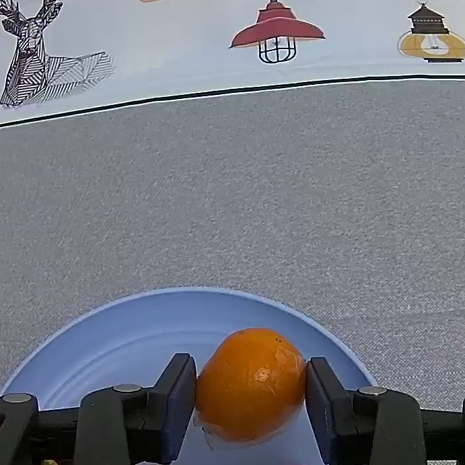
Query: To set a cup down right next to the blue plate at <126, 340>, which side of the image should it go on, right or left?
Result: Left
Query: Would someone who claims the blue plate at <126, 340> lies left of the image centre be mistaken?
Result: No
